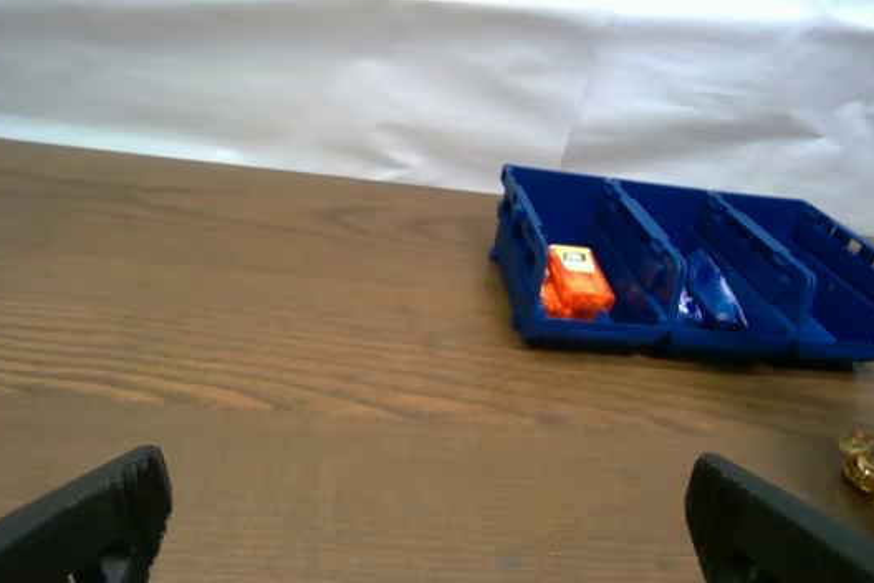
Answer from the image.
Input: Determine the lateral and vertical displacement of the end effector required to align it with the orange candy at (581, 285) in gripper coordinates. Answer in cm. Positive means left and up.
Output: (-11.6, -10.7)
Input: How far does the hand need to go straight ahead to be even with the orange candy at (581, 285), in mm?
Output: 301
